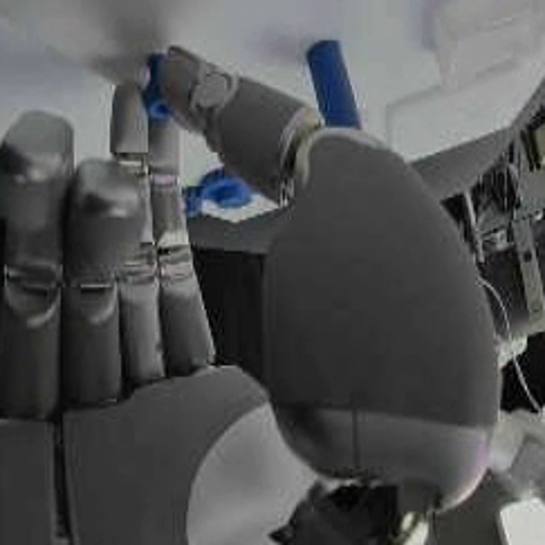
Question: Camera distance of the point at 400,48?
Answer: 14.6 cm

Question: Tell me if the point at 386,66 is farther away than the point at 465,16. True or false?
Answer: true

Question: What's the range from the camera to the point at 330,45?
Answer: 11.9 cm

Question: please estimate depth for the point at 285,70
Answer: 13.8 cm

Question: What distance separates the point at 5,66 from the camera?
Answer: 9.0 cm

Question: Determine the distance from the point at 10,28 to the point at 5,66.
Answer: 2.4 cm

